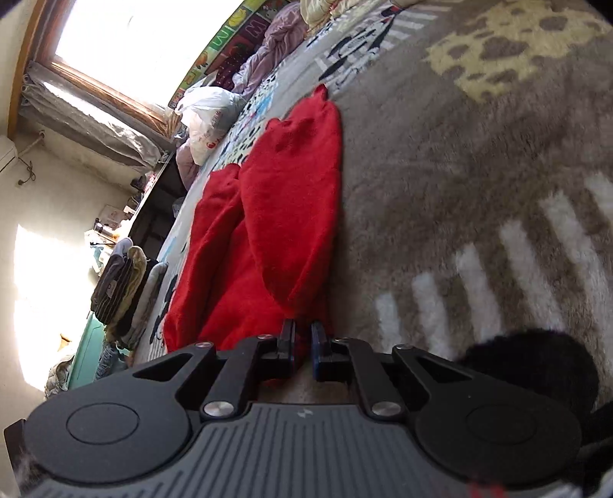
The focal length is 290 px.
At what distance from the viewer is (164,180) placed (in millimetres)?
2083

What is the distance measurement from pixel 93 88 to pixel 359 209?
234.3cm

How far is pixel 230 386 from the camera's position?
64mm

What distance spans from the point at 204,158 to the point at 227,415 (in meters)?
1.334

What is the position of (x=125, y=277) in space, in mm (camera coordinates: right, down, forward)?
(-451, 48, 628)

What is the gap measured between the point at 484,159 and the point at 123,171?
256.0cm

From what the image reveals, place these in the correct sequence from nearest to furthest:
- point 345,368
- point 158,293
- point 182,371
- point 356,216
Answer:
point 182,371
point 345,368
point 356,216
point 158,293

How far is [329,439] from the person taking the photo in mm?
47

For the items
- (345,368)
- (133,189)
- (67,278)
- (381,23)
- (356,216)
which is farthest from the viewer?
(133,189)

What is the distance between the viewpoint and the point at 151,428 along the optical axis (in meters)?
0.045

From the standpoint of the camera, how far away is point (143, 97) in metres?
1.611

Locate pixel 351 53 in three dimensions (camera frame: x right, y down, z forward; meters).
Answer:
(0.076, -0.317, 0.354)

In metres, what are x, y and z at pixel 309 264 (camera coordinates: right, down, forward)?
(0.004, 0.003, 0.155)

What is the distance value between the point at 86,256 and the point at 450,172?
2.261 m

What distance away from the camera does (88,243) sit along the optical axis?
160.6cm

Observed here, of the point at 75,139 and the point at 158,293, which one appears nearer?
the point at 158,293

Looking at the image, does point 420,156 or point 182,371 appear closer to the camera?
point 182,371

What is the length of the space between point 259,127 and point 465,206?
21.64 inches

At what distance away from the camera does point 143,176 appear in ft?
6.657

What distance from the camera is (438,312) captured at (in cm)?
11.2

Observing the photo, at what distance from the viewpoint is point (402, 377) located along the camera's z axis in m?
0.074

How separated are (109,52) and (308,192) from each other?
7.379 ft

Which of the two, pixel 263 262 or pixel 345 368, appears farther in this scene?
pixel 263 262
